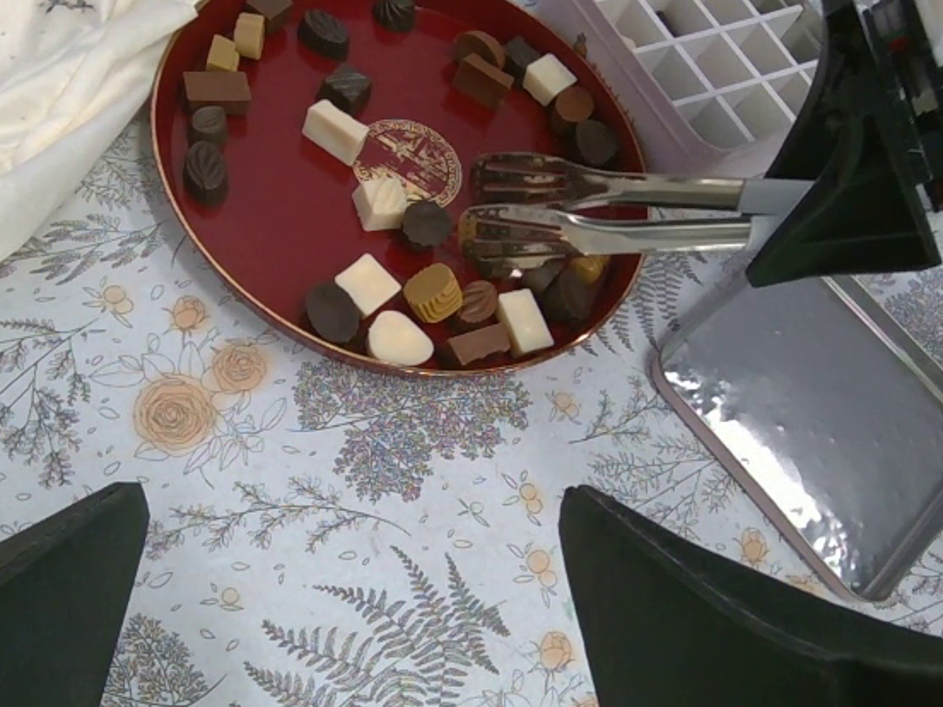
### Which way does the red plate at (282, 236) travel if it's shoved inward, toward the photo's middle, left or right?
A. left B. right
B

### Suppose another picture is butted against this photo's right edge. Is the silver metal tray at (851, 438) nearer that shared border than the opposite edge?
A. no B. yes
B

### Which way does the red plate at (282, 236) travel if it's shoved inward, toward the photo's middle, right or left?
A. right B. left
A

